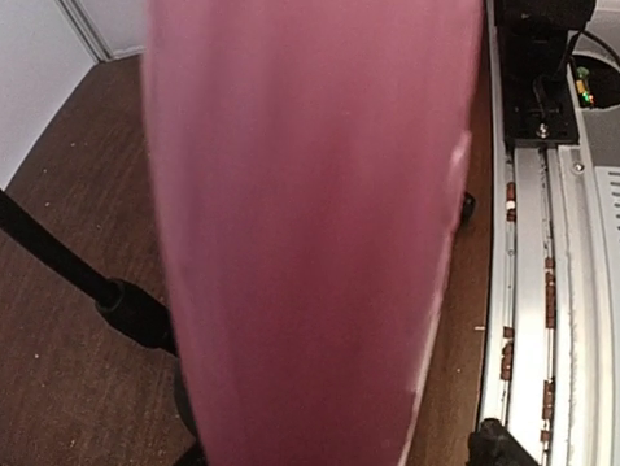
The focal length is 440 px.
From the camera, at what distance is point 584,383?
0.231 m

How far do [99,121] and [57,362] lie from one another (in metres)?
0.379

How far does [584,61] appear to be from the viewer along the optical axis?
37.9 cm

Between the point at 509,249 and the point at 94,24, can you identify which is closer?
the point at 509,249

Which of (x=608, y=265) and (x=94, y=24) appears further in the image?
(x=94, y=24)

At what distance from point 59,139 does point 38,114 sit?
0.121m

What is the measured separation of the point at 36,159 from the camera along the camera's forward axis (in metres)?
0.611

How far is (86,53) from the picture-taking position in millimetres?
754

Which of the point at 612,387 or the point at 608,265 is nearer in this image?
the point at 612,387

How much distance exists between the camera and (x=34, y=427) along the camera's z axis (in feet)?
1.114

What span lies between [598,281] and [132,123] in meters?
0.569

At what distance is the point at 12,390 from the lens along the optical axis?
0.371m

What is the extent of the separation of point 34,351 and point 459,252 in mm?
426

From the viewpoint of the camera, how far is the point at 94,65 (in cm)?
74.5

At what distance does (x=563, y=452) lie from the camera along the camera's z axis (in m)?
0.214

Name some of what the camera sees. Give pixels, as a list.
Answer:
- pink microphone (317, 190)

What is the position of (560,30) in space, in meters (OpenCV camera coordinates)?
(0.213, -0.174, 0.304)

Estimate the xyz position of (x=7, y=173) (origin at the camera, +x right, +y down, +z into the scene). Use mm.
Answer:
(-518, -94, 620)
